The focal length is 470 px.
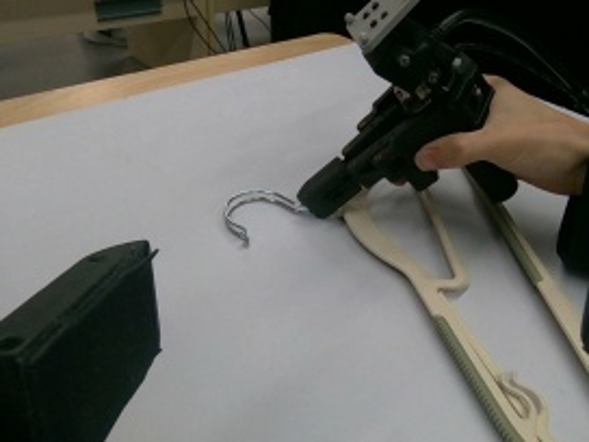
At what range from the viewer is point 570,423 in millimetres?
218

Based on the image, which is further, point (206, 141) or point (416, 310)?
point (206, 141)

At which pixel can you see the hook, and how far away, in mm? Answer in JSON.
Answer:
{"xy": [269, 196], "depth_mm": 348}

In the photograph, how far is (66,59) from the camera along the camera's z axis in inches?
79.80

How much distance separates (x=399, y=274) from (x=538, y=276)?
0.090 meters

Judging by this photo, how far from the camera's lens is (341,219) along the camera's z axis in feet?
1.097

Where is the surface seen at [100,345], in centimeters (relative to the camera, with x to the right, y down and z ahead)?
(-3.0, 2.0, 7.5)

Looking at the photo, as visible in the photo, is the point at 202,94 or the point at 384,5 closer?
the point at 384,5

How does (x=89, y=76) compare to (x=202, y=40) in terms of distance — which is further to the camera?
(x=89, y=76)

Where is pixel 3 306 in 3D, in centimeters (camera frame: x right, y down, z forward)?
(-15.3, 4.5, 25.5)

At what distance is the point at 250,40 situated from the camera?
6.311ft

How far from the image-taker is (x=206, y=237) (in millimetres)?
310

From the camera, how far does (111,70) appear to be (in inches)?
77.81

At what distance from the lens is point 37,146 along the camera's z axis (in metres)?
0.380

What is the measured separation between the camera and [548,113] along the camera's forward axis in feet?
0.960

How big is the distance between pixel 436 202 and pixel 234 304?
181 millimetres

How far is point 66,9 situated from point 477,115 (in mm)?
1409

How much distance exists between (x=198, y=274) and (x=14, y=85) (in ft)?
6.148
